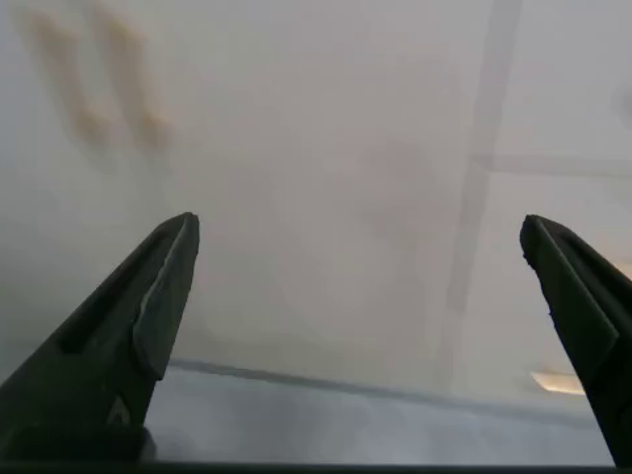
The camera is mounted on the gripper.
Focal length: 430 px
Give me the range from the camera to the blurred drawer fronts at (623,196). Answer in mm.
444 mm
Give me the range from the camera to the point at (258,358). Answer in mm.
793 mm
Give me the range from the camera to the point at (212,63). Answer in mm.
435 mm
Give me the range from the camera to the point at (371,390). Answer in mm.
789 mm
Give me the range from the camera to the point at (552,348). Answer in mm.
636 mm
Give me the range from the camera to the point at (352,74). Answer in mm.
417 mm
